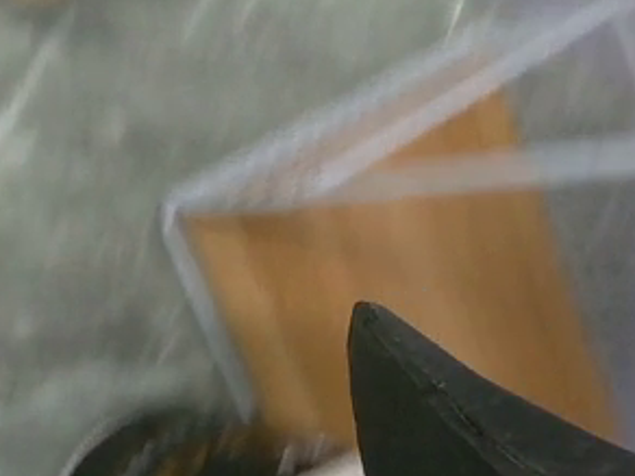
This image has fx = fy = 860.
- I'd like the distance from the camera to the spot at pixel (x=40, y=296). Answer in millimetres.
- About 287 mm.
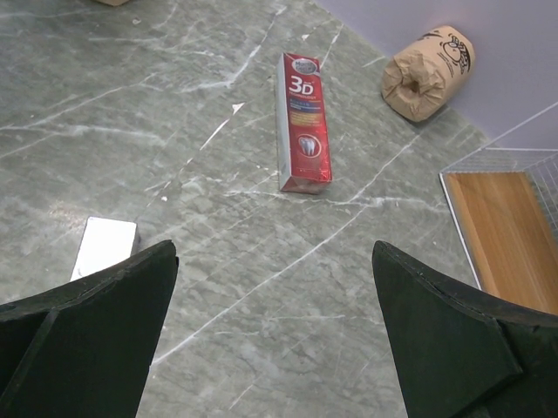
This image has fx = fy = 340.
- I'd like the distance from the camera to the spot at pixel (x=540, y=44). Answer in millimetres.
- About 493 mm.
